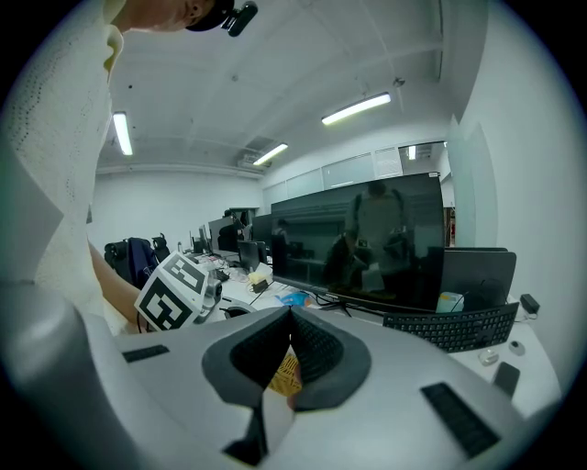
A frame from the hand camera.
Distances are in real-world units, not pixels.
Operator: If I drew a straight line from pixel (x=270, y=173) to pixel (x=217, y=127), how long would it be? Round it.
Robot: Around 2.0 m.
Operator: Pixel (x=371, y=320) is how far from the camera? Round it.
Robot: I'd estimate 0.4 m.
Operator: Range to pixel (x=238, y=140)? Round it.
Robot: Somewhere near 3.1 m.
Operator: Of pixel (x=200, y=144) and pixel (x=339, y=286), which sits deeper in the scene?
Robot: The farther one is pixel (x=200, y=144).
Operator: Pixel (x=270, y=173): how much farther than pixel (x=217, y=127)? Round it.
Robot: It's 1.7 m farther away.
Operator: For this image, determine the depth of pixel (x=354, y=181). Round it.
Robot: 2.6 m or so.
